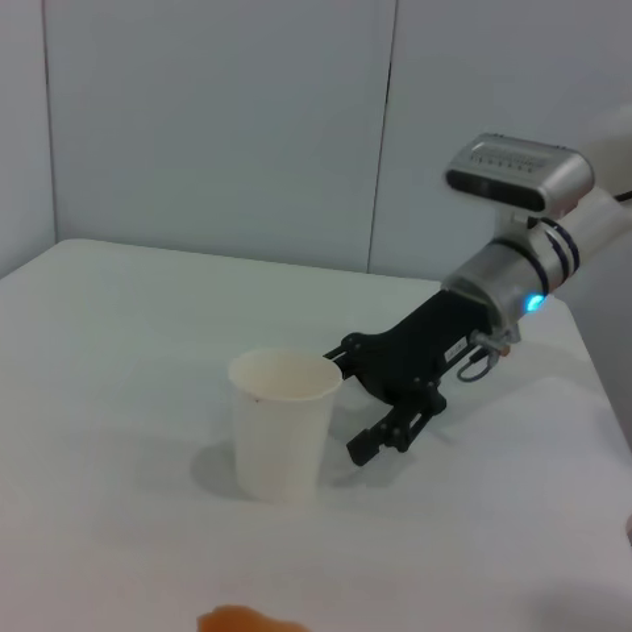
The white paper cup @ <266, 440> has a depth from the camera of 479 mm.
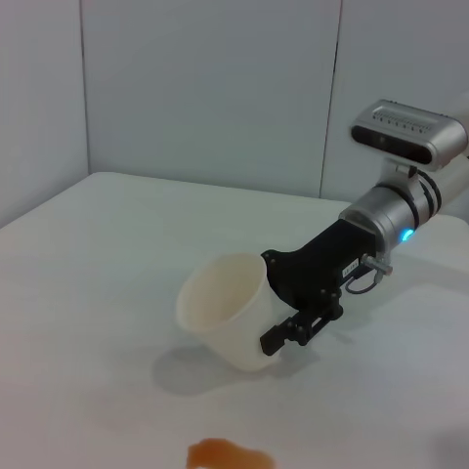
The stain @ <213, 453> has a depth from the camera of 408 mm.
